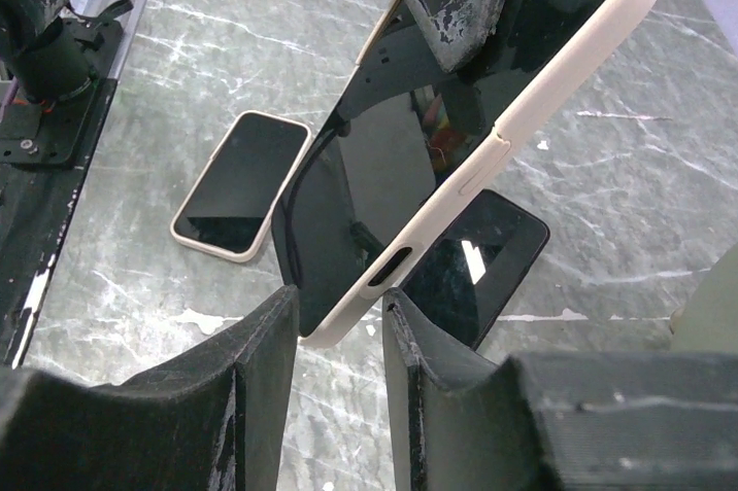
For alignment with the phone seen at column 220, row 223, is a left correction of the hand required? Answer in JSON. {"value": true}
fingertips to the phone seen at column 220, row 223, forward component along the gripper's pointing direction only? Report lengths in centimetres. A rough figure will do. Answer in JSON. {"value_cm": 17}
